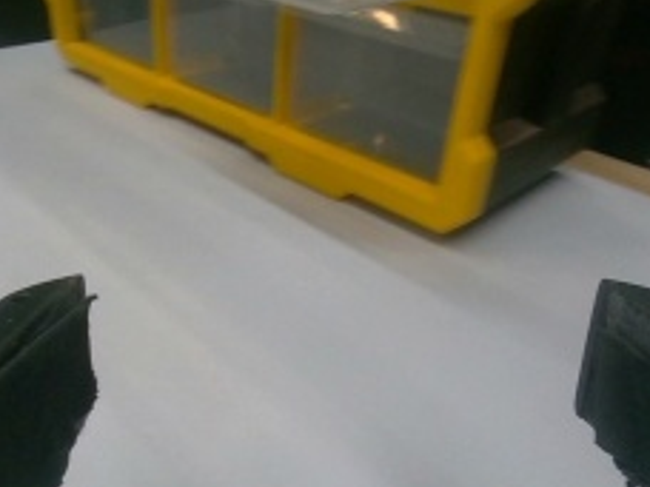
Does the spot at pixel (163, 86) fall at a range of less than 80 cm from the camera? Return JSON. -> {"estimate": true}
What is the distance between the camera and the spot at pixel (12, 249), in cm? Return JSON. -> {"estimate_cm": 29}
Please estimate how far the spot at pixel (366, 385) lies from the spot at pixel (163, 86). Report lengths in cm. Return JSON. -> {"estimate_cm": 29}
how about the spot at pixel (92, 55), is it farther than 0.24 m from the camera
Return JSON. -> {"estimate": true}
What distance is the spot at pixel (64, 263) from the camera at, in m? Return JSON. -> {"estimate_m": 0.28}
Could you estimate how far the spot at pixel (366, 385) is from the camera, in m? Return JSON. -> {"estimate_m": 0.23}
